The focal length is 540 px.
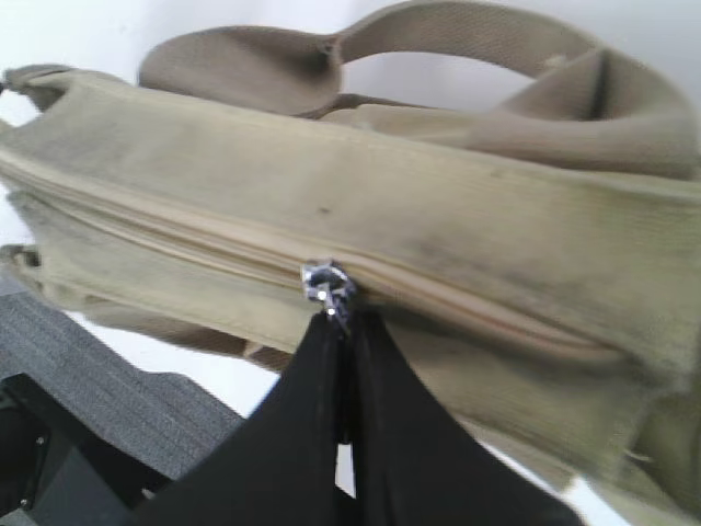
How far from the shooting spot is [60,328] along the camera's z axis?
146.6 cm

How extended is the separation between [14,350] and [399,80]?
5.451ft

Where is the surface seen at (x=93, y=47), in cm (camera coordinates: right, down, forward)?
(-20.2, -15.2, 42.3)

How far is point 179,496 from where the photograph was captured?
6.1 cm

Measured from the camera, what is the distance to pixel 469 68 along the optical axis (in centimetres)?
29.6

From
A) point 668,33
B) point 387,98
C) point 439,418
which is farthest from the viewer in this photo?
point 387,98

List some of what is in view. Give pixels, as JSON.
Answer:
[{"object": "khaki zip track", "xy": [165, 235]}, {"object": "zipper", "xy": [326, 283]}, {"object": "loop handle", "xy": [362, 49]}]

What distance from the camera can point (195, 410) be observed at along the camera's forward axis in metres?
1.29

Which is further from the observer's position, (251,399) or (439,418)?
(251,399)

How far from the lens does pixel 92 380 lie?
1.44 m

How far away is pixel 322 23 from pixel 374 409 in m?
0.30

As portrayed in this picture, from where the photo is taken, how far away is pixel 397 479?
0.207 ft

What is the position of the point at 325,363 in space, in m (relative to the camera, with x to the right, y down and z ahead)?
(-0.005, 0.021, 0.094)

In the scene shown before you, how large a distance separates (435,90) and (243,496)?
0.915 ft

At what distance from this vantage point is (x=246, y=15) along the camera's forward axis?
35.5 centimetres

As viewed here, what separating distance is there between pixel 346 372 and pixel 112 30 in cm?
40.2

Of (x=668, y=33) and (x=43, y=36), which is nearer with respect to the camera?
(x=668, y=33)

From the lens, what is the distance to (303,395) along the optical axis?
8.5cm
